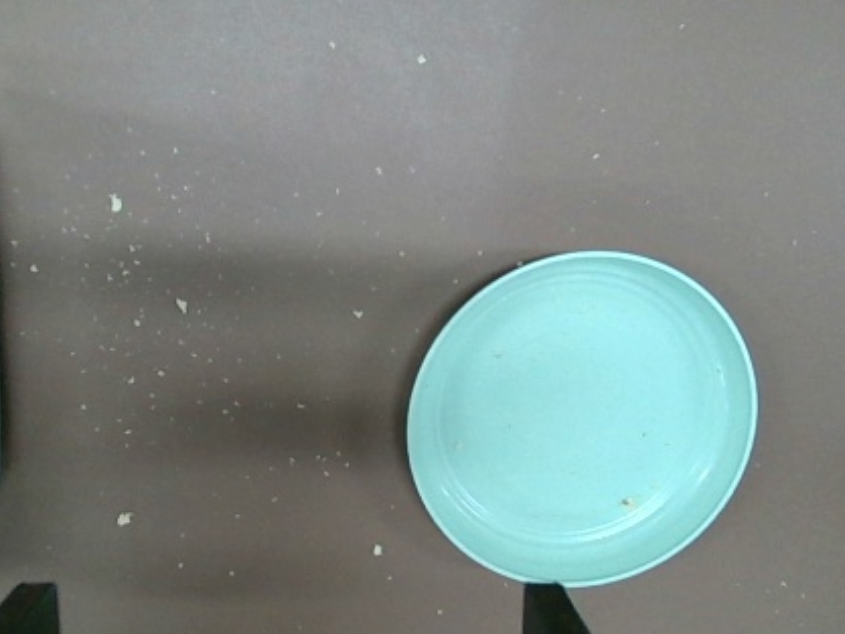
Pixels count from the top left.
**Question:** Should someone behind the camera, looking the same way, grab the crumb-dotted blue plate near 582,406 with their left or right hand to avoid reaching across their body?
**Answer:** Right.

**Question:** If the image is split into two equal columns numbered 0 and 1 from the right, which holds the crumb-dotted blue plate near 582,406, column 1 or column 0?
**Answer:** Column 0.

